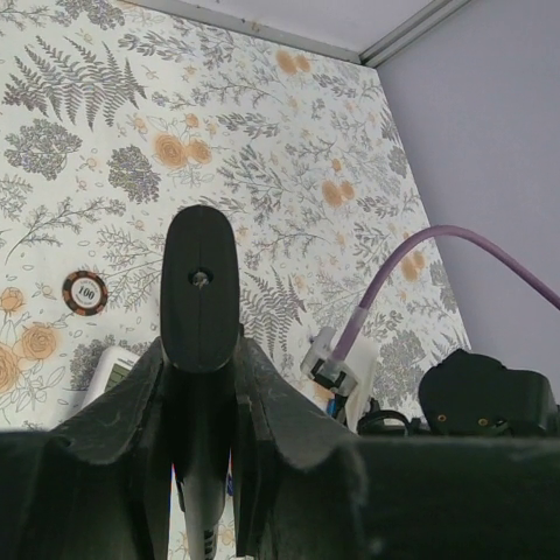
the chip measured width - 3.8 centimetres.
